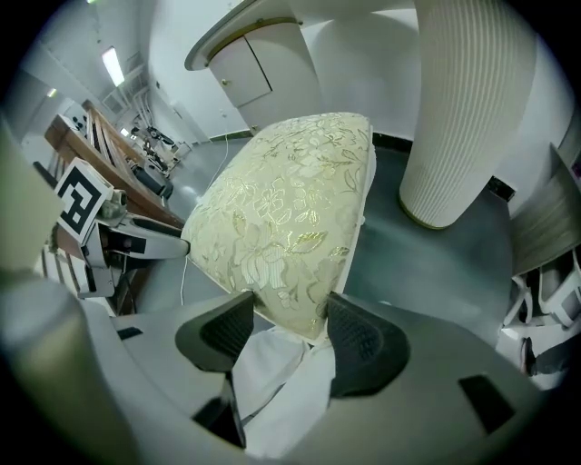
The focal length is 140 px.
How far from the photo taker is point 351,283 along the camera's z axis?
0.450 m

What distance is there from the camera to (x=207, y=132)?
84.83 inches

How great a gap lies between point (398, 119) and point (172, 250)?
1039mm

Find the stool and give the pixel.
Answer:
(291,191)

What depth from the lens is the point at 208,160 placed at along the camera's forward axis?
1.825 metres

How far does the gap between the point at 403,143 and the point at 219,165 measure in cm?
180.7

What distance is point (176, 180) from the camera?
211.0cm

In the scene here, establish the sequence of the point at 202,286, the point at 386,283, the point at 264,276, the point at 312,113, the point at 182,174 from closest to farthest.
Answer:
the point at 264,276
the point at 386,283
the point at 312,113
the point at 202,286
the point at 182,174

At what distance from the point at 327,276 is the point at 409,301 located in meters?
0.508

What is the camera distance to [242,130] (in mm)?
1570

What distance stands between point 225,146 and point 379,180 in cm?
217.3

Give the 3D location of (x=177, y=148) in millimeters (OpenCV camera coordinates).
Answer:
(-3630, -2570, 3293)

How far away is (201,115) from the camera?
69.16 inches

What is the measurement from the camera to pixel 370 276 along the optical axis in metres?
0.437

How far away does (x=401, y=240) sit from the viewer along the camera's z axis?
1.475 ft

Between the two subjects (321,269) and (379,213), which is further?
(379,213)

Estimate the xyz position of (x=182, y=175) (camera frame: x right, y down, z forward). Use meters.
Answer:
(-1.977, -0.970, 2.055)

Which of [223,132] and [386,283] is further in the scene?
[223,132]
